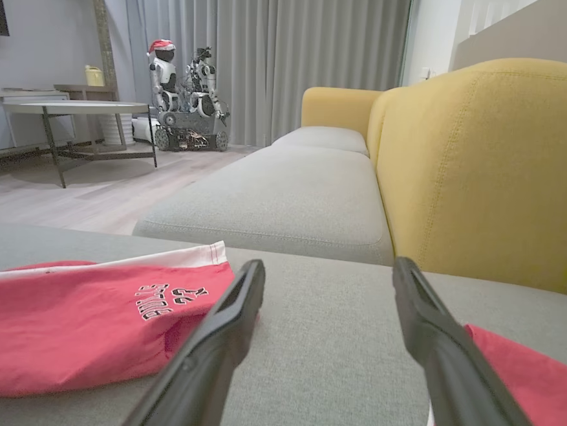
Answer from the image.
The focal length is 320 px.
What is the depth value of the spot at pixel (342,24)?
342.8 centimetres
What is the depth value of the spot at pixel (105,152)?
282.9 centimetres
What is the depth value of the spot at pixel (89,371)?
22.2 centimetres
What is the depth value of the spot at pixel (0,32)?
248.2 centimetres
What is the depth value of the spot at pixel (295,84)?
369.7 centimetres
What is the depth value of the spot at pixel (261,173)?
95.7 centimetres
